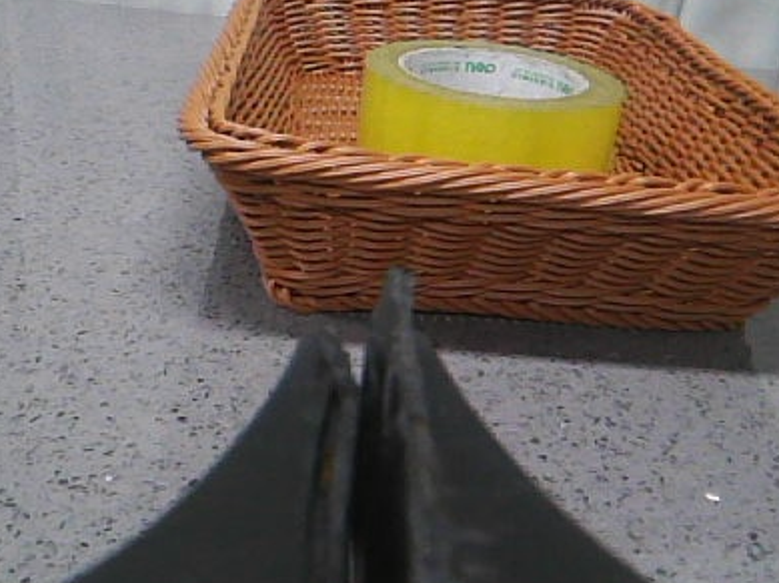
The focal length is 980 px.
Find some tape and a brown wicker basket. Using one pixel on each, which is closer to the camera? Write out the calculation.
Tape: at (489, 103), depth ≈ 37.3 cm
Brown wicker basket: at (735, 195), depth ≈ 29.9 cm
Comparison: 29.9 < 37.3
Closer to the camera: brown wicker basket
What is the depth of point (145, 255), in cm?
36.6
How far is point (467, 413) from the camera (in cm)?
9.7
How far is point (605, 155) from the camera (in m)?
0.400
